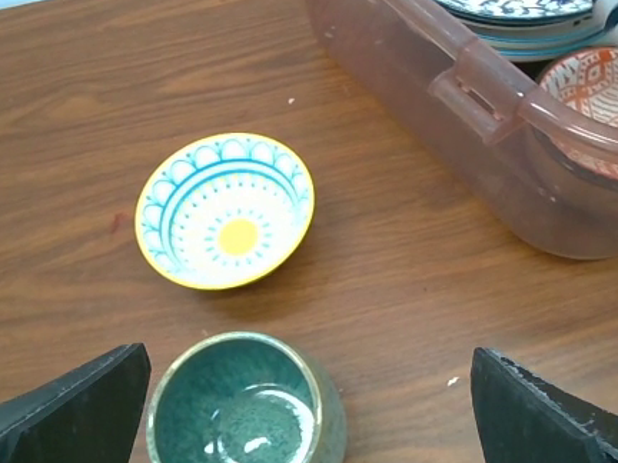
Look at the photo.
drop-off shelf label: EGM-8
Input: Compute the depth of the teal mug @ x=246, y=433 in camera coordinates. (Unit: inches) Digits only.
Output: 13.6
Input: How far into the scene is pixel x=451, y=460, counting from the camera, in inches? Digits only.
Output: 13.0
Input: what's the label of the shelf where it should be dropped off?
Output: the shelf label is EGM-8.
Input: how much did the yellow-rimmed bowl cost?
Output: can't tell from the photo
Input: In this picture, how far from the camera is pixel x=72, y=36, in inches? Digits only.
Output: 22.5
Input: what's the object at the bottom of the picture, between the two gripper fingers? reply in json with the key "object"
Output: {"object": "green cup"}
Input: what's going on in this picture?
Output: a gripper is over a wood-grain table with a patterned bowl, a green cup and a see-through plastic bin holding more dishes.
